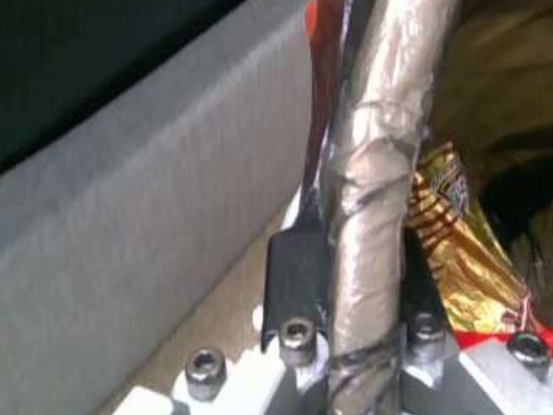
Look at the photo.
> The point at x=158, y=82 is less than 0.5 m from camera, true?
Yes
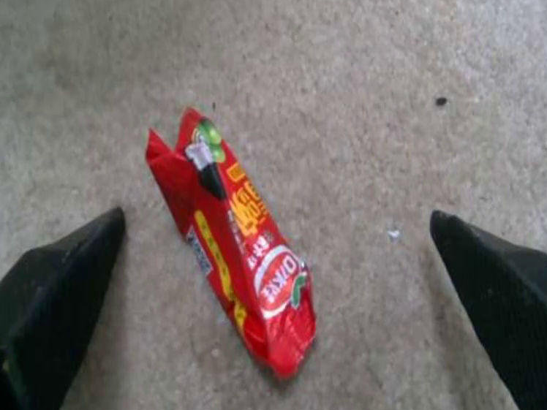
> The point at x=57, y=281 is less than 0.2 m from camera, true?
Yes
